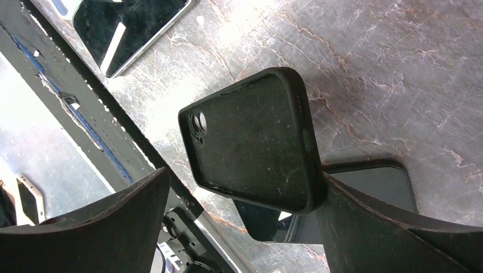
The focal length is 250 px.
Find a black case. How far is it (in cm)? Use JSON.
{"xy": [252, 151], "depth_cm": 15.8}
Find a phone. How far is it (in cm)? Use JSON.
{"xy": [119, 25], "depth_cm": 22.2}
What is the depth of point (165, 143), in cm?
27.2
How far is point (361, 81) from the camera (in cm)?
15.5
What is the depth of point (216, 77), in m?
0.205
